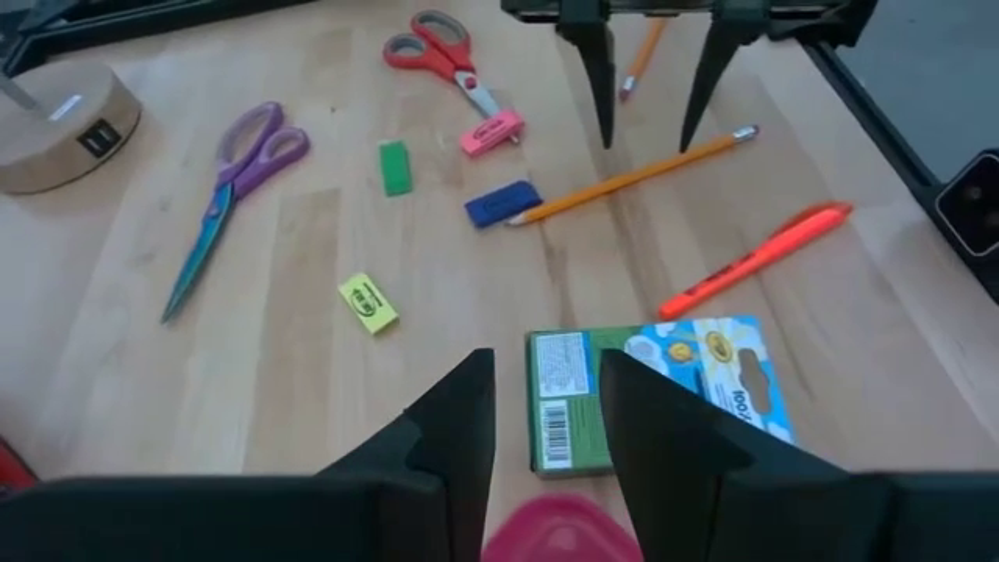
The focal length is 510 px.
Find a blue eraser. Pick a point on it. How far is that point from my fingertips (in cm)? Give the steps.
Where the fingertips would meet: pixel (550, 374), depth ≈ 11.0 cm
Blue eraser: pixel (515, 197), depth ≈ 34.4 cm
Ahead = object depth - fingertip depth = 34.4 - 11.0 = 23.4 cm
Right of the fingertips ≈ -0.2 cm
Down from the fingertips ≈ -7.9 cm
Total distance = sqrt(ahead^2 + right^2 + down^2) = sqrt(23.4^2 + (-0.2)^2 + (-7.9)^2) = 24.7 cm
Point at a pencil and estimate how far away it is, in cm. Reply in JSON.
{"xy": [723, 142], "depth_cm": 34.9}
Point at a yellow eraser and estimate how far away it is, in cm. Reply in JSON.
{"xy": [372, 309], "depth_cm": 31.2}
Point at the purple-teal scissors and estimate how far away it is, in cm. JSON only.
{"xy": [278, 149], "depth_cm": 41.0}
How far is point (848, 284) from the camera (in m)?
0.285
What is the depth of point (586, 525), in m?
0.220
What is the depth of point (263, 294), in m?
0.338
